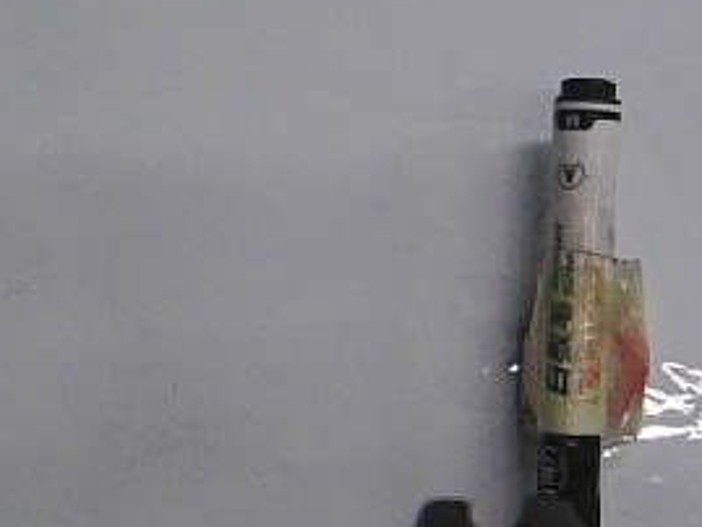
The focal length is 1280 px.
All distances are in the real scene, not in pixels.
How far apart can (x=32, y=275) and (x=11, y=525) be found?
5.9cm

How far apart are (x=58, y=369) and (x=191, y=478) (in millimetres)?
41

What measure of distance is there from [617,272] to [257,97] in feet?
0.323

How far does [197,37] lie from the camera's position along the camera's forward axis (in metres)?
0.320

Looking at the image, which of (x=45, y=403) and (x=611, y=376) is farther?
(x=45, y=403)

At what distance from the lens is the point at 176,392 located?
316mm

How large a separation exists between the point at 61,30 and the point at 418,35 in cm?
8.7

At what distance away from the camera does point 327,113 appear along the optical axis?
1.039ft

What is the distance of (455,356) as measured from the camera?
31.2 cm

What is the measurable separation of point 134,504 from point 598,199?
5.19 inches

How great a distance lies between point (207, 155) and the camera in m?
0.319

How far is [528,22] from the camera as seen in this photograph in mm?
314

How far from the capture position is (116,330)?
318mm

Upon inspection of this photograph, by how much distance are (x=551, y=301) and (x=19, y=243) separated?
12.9 centimetres

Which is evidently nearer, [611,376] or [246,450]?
[611,376]

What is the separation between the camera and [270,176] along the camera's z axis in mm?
317

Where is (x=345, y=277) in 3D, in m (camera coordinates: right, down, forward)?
(-0.001, 0.003, 0.314)

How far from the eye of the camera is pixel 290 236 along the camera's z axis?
1.037ft

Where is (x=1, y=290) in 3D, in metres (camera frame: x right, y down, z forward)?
(-0.083, 0.006, 0.321)

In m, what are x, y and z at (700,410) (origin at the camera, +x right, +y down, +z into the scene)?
(0.085, 0.036, 0.306)

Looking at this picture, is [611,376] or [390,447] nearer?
[611,376]
